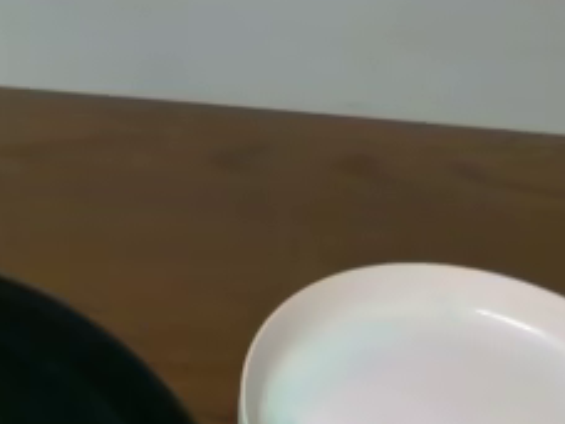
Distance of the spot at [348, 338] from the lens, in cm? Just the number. 36.8
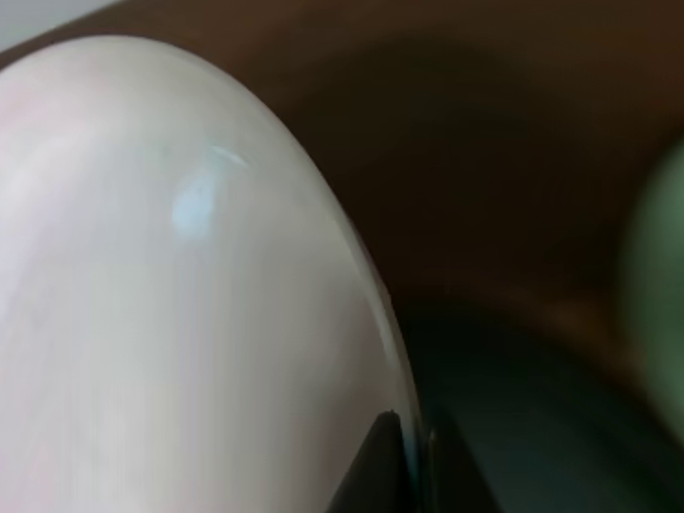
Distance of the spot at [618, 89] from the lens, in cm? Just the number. 31.8
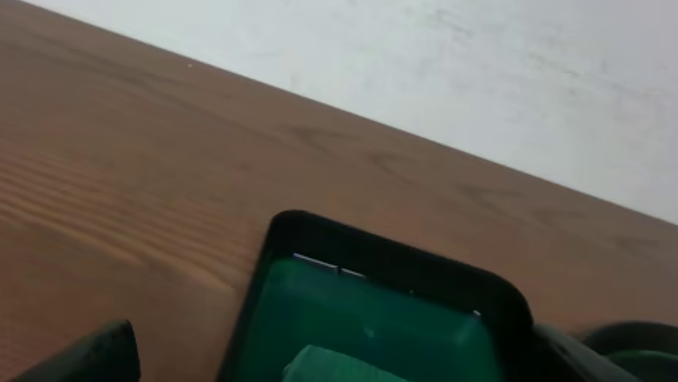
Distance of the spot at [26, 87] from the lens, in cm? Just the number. 43.0
